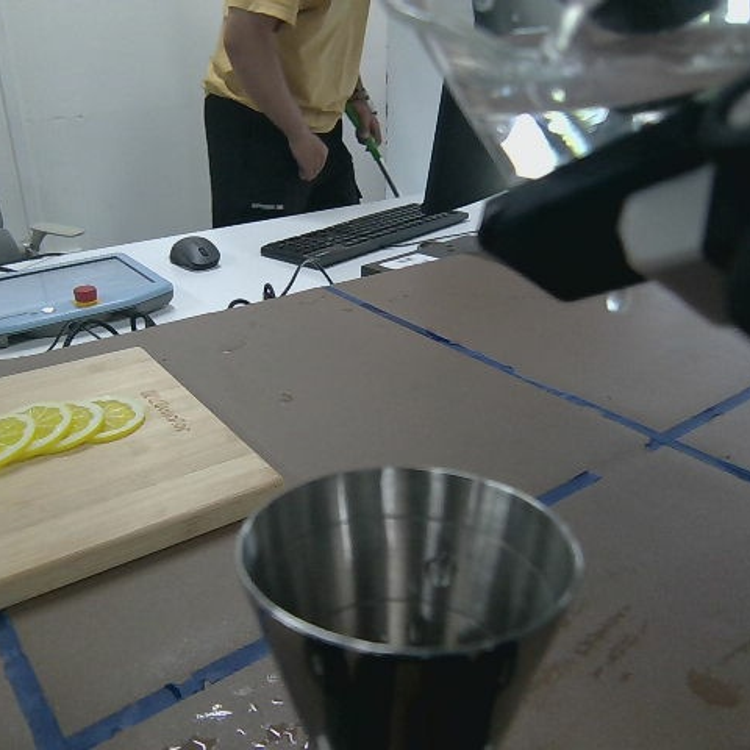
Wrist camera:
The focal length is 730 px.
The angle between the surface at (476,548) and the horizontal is 69°.
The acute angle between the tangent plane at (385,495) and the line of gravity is 15°.
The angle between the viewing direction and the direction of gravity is 64°.
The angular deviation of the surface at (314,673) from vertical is 10°.
